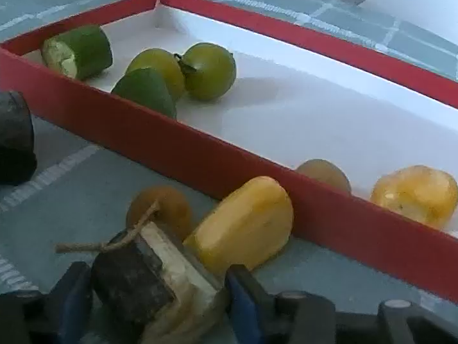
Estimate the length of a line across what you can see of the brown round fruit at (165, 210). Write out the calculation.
Real span ≈ 2.5 cm
Edge pixels: (131, 203), (192, 216)
Span in the image = √((192 − 131)² + (216 − 203)²) = 62 px
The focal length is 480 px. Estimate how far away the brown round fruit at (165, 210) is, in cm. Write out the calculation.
Distance = focal length × real span ÷ span in the image = 480 × 2.5 ÷ 62 = 19.4 cm
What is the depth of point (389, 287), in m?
0.18
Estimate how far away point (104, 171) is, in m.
0.24
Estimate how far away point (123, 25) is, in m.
0.37
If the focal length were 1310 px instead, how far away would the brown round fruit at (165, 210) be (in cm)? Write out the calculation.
Distance = focal length × real span ÷ span in the image = 1310 × 2.5 ÷ 62 = 52.8 cm
